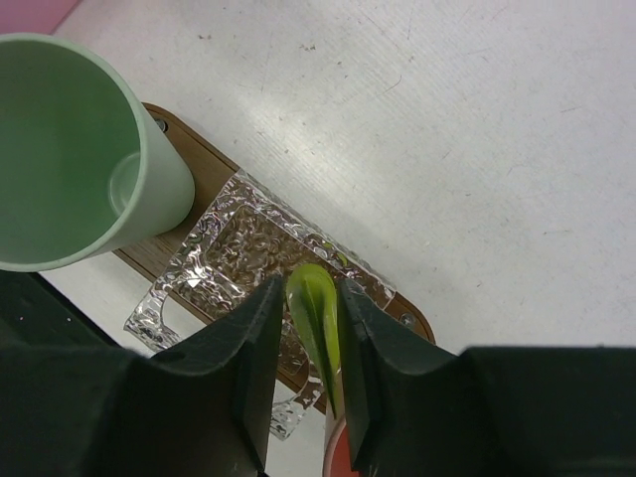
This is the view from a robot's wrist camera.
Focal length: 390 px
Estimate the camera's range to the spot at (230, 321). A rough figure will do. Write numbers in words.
ten centimetres

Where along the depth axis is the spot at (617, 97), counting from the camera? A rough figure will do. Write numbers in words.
thirty-one centimetres

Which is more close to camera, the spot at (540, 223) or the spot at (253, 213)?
the spot at (253, 213)

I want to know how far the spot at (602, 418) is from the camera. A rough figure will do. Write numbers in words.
three centimetres

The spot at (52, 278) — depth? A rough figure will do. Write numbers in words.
twenty-nine centimetres

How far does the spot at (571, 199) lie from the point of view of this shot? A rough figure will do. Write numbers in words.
thirty-one centimetres

